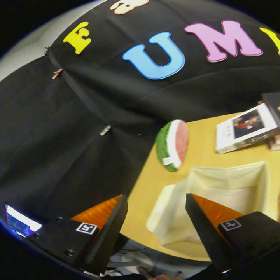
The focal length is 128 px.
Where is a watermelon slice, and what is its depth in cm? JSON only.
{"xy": [172, 144], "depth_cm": 54.3}
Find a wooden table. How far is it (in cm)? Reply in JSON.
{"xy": [204, 155], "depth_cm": 54.1}
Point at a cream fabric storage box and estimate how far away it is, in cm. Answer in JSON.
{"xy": [227, 186], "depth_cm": 32.8}
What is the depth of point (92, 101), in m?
0.834
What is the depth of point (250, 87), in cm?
49.9
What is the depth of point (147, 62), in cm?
57.5
